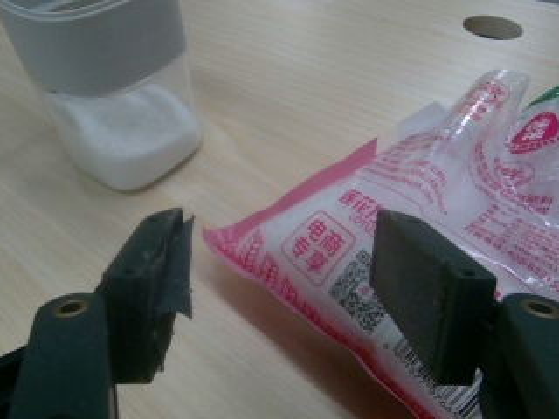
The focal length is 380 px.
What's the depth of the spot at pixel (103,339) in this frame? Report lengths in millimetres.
56 millimetres
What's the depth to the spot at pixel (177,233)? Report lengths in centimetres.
9.3 centimetres
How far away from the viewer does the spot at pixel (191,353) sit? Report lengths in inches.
6.4 inches
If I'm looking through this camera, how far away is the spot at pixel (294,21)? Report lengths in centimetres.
37.3 centimetres
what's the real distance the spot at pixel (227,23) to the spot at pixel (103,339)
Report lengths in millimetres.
377 millimetres
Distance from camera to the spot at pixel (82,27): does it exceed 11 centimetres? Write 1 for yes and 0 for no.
1
